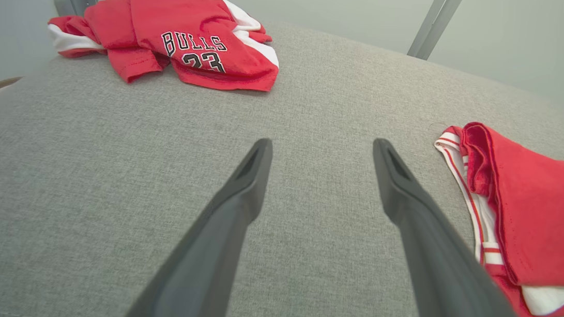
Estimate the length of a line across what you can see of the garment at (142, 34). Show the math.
Physical span ≈ 23.1 cm
Edges: (48, 28), (265, 44)
Span in the image = √((265 - 48)² + (44 - 28)²) = 218 px
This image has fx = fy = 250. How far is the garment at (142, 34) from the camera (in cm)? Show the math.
Depth = focal length × physical span / span in the image = 250 × 23.1 / 218 = 26.5 cm
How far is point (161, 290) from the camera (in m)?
0.05
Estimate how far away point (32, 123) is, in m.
0.19
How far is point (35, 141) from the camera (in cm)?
18.2
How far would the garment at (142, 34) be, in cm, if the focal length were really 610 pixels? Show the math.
Depth = focal length × physical span / span in the image = 610 × 23.1 / 218 = 64.6 cm
